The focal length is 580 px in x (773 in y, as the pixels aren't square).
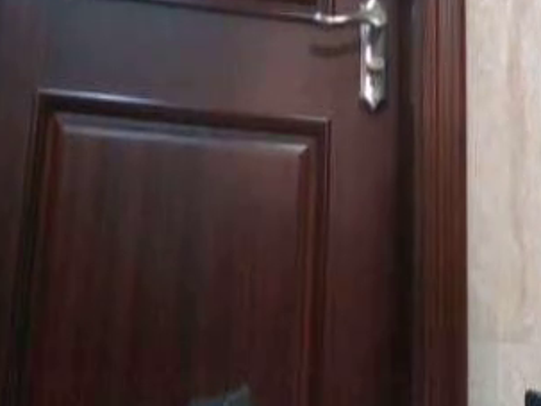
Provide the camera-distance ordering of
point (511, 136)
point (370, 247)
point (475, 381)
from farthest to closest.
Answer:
point (370, 247) > point (511, 136) > point (475, 381)

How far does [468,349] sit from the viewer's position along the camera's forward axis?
0.78m

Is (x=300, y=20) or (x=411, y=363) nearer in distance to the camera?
(x=411, y=363)

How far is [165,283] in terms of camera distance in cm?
90.4

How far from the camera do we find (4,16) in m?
0.96

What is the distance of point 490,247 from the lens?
82.1 centimetres

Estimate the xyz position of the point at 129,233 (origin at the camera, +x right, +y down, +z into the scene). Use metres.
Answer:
(-0.205, 0.034, 0.913)

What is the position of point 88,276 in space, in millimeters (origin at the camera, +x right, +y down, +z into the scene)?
(-261, 81, 903)

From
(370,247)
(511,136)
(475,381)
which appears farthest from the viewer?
(370,247)

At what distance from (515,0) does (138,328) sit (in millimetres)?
696

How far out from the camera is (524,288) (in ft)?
2.66

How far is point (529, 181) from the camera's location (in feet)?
2.75

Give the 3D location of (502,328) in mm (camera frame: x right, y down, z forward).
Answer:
(338, 136, 802)

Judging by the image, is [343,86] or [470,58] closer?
[470,58]

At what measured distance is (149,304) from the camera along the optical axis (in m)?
0.90

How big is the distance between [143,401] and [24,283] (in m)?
0.21

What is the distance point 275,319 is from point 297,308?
3.5 centimetres

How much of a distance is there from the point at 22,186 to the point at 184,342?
293 millimetres

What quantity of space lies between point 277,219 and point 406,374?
10.51 inches

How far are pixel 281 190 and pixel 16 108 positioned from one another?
40.3cm

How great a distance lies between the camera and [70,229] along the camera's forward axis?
0.91 m

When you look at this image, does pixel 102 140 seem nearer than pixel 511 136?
No

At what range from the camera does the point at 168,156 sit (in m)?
0.93
